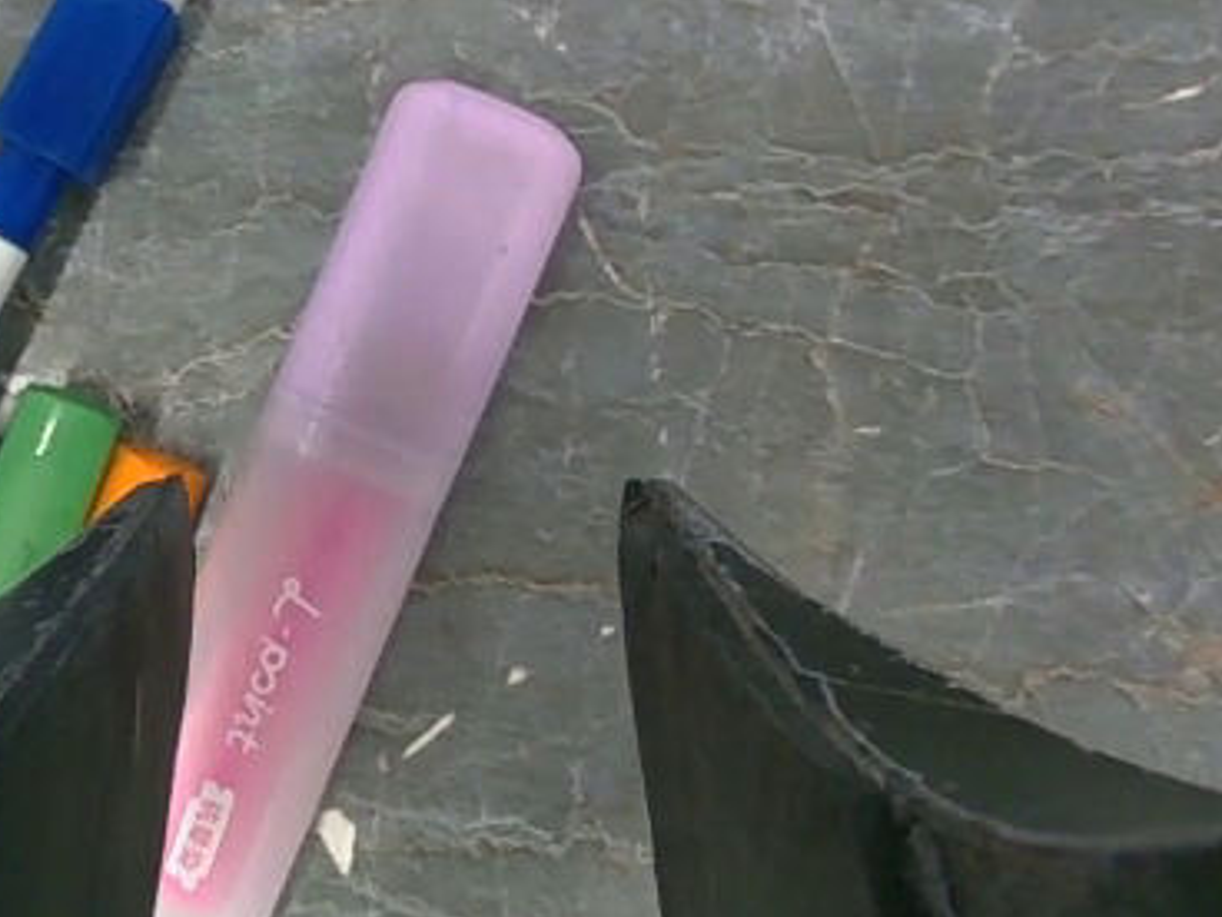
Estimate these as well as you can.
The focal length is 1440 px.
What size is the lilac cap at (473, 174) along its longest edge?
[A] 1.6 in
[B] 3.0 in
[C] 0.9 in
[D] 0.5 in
A
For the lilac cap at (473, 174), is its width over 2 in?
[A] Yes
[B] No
B
